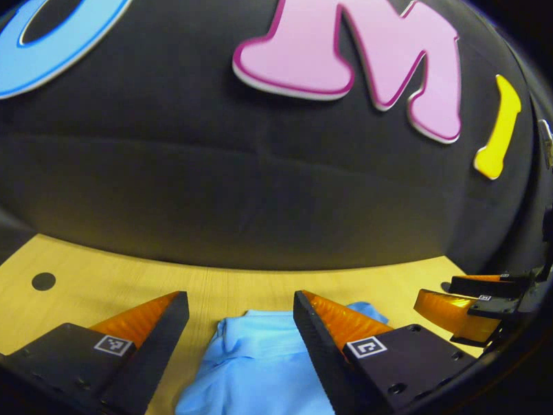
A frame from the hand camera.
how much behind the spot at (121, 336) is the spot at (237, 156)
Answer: 152 mm.
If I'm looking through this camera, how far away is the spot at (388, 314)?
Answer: 315 mm.
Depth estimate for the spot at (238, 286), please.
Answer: 347 mm.
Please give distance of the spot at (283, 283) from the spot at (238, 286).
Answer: 81 mm.
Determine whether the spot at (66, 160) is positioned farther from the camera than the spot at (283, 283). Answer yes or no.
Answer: No.
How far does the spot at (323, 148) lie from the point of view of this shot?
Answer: 229 mm.
